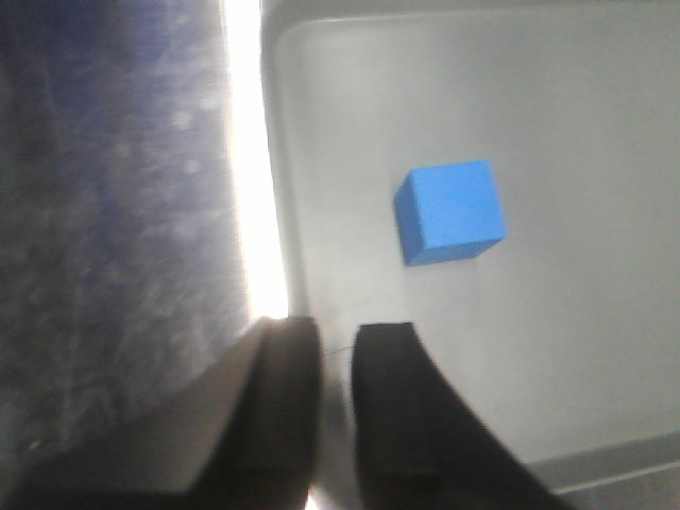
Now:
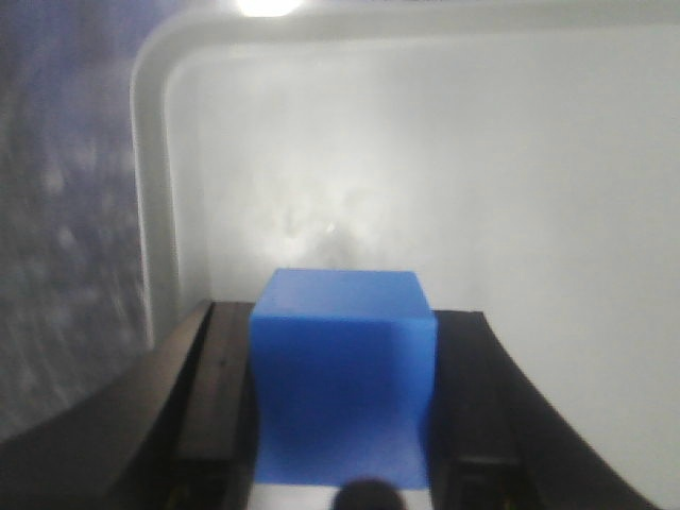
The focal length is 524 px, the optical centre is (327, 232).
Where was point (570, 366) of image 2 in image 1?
[656, 263]
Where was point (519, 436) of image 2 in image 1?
on the gripper
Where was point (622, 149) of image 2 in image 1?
[657, 89]
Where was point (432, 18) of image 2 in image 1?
out of view
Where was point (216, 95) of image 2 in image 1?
[328, 56]
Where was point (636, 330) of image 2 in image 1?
out of view
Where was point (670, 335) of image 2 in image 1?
out of view
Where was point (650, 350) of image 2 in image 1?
out of view
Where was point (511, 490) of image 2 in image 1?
on the gripper
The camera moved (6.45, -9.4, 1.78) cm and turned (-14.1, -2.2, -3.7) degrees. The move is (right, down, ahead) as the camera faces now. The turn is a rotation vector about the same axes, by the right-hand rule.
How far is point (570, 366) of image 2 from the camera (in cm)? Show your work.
Match in image 1: (656, 263)
Lens distortion: small
Without the rotation = (656, 263) rotated by (14.1, 2.2, 3.7) degrees = (690, 155)
Parallax in y = 155 - 366 = -211 px
Pixels from centre = 155 - 232 = -77 px
Depth = (focal length * move down - pixels from centre * move ahead) / parallax = (524 * (-9.4) - (-77) * 1.78) / (-211) = (-4925.6 - (-137.06)) / (-211) = -4788.54 / (-211) = 22.7 cm
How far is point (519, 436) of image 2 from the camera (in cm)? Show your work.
Match in image 1: it moves with the camera, so can't triangulate
Depth by eye ≈ 7.5 cm
